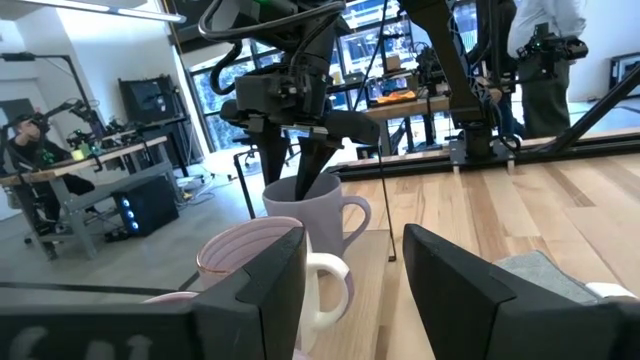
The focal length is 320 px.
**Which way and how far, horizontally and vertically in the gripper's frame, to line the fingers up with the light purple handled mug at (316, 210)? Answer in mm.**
The gripper should go 17 millimeters to the left and 84 millimeters down.

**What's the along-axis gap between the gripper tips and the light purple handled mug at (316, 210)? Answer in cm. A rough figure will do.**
Approx. 21 centimeters.

